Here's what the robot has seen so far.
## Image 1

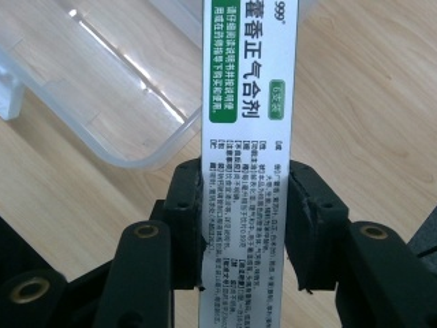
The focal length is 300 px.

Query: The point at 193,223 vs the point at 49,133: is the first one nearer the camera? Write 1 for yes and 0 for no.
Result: 1
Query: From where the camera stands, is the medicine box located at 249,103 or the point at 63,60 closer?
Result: the medicine box located at 249,103
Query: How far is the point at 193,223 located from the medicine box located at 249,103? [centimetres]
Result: roughly 4.1 cm
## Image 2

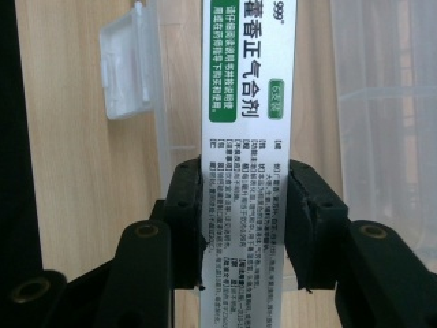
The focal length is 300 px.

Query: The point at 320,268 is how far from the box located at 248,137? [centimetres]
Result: roughly 4.2 cm
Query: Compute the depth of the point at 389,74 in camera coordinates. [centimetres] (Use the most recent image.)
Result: roughly 30.6 cm
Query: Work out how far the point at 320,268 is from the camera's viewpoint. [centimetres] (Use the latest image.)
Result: roughly 7.7 cm
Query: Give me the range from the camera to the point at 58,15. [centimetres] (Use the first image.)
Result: roughly 33.2 cm
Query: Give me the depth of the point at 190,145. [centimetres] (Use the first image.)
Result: roughly 32.8 cm
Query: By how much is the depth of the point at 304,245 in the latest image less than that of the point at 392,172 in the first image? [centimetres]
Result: 26.4 cm
